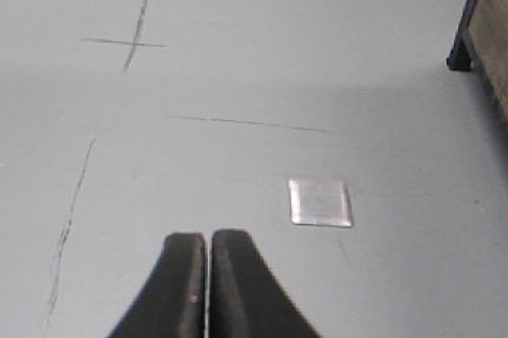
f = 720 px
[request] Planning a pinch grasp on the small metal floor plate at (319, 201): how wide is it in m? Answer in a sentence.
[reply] Measured across, the small metal floor plate at (319, 201) comes to 0.12 m.
